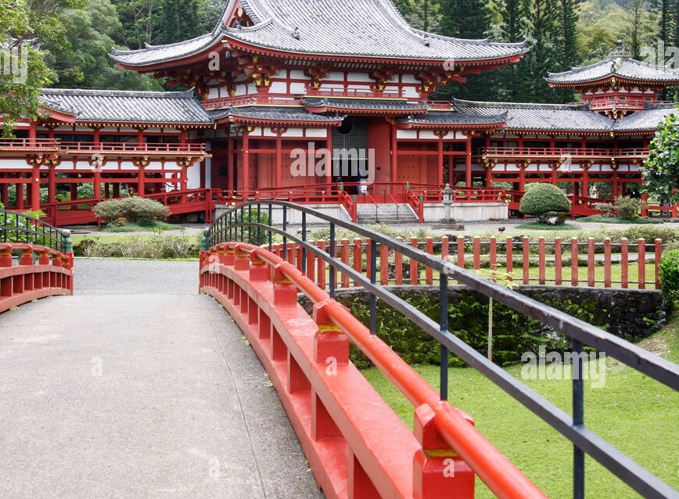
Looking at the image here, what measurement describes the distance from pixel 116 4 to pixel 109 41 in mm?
10590

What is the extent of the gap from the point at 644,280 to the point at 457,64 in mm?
21559

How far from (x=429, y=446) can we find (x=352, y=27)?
34.7 metres

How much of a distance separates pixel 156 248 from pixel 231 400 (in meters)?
18.1

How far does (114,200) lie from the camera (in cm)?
2767

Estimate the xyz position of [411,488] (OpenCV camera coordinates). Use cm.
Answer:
(28, 94, 294)

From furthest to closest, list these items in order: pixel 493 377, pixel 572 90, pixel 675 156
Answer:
pixel 572 90, pixel 675 156, pixel 493 377

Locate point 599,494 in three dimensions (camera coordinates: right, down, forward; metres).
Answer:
(2.60, 2.44, 7.48)

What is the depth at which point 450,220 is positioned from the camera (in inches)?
1198

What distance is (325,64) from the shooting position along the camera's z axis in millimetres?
32007

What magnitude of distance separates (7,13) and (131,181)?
13.6 metres

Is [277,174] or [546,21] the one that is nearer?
[277,174]

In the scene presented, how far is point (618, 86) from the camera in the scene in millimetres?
38302

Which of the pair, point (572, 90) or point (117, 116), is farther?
point (572, 90)

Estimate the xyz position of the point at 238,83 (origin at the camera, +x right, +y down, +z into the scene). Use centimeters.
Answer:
(-462, -757, 3264)

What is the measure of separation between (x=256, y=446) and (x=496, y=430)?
5.36m

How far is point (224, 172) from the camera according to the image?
1353 inches

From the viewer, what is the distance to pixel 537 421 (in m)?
9.80

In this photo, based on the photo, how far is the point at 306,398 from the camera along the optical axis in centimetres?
515

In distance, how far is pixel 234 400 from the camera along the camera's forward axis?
5.63m

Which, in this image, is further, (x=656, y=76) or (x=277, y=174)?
(x=656, y=76)

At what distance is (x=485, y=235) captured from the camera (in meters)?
21.7

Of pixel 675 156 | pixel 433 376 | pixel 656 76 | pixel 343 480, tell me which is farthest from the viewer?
pixel 656 76
